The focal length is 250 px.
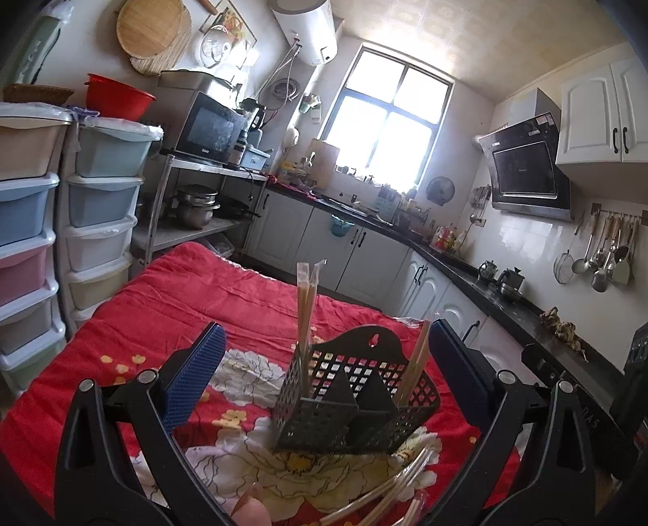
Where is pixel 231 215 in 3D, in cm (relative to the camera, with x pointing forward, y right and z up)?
(169.2, -66.2, 30.9)

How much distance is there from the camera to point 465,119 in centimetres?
211.3

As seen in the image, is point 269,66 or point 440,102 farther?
point 440,102

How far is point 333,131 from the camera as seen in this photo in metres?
2.368

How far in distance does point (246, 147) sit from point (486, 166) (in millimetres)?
2230

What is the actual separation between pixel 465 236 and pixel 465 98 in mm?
1646

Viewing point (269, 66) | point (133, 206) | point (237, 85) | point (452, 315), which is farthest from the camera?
point (269, 66)

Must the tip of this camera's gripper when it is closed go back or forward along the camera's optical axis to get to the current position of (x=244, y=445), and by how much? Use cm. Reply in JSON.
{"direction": "forward", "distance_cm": 7.0}

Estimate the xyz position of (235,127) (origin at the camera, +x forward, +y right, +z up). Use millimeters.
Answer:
(1044, -426, 637)

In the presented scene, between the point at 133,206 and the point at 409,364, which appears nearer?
the point at 409,364

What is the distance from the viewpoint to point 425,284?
4.574 feet

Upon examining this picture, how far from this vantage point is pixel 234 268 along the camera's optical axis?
61.8cm

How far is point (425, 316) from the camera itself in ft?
4.041

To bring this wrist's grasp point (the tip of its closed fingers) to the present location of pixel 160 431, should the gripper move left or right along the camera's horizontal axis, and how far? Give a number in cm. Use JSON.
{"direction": "left", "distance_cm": 4.2}

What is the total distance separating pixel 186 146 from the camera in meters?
0.812

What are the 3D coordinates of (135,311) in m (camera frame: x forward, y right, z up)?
(0.311, -0.303, -0.086)

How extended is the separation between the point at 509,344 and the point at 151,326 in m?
0.889

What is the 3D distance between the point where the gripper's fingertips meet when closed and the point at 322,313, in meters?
0.446

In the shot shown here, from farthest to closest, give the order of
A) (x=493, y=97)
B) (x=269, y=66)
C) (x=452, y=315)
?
(x=493, y=97) > (x=269, y=66) > (x=452, y=315)

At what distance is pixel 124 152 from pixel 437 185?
2.500 meters

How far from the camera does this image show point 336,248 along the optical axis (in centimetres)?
197.0

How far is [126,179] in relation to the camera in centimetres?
59.6

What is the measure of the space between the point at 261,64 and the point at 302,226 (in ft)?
4.570

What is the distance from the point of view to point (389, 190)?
92.02 inches

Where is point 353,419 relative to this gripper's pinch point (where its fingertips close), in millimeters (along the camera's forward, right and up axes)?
(99, 33, -141)

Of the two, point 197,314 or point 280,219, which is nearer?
point 197,314

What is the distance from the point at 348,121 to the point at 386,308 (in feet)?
6.197
